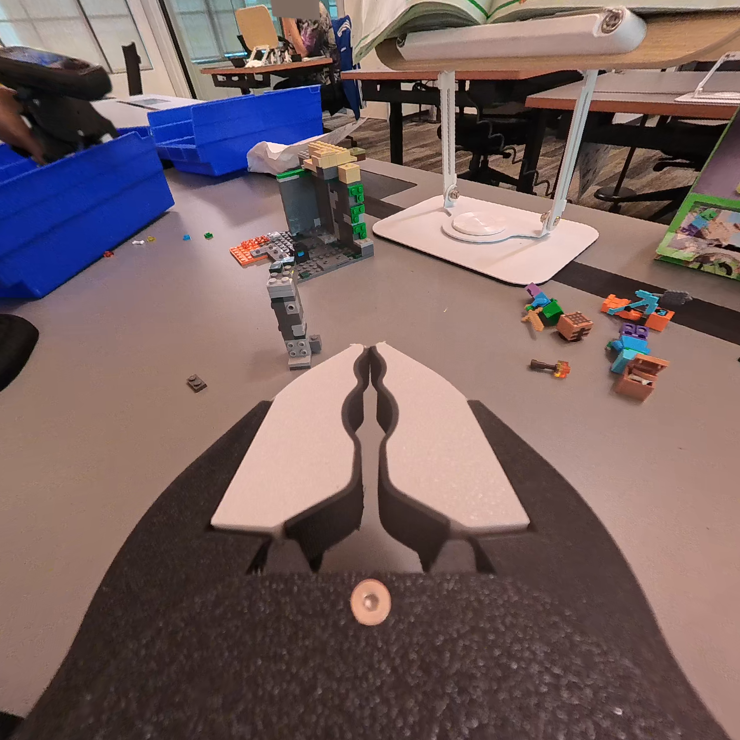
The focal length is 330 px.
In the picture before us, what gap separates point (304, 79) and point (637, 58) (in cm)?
383.3

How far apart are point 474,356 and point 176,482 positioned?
0.216 metres

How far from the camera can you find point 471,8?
0.848 ft

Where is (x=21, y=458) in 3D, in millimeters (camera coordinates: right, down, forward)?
(-221, 56, 212)

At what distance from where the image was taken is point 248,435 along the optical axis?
84 millimetres

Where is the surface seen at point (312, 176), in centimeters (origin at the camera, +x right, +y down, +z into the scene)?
(-6.5, -22.4, 38.2)

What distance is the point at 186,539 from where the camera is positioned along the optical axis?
2.43 inches

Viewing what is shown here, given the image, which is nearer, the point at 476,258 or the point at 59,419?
the point at 59,419

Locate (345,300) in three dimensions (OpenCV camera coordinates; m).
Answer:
(-0.022, -0.066, 0.315)

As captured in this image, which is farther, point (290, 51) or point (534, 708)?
point (290, 51)

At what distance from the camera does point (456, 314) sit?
28.7 centimetres

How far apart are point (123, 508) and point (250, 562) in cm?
17.4

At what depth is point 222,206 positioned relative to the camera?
1.738ft

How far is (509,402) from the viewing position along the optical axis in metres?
0.216

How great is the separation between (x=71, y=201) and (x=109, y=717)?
1.671ft

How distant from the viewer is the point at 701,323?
10.11 inches

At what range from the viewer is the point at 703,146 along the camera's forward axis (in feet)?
3.695

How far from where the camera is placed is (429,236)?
0.390 meters

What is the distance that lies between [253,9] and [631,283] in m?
3.533

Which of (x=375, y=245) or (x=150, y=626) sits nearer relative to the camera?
(x=150, y=626)

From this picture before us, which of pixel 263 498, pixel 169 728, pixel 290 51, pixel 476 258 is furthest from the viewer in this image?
pixel 290 51

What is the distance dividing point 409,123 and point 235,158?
197.48 inches

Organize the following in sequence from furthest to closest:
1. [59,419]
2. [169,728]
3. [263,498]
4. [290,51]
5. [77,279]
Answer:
1. [290,51]
2. [77,279]
3. [59,419]
4. [263,498]
5. [169,728]
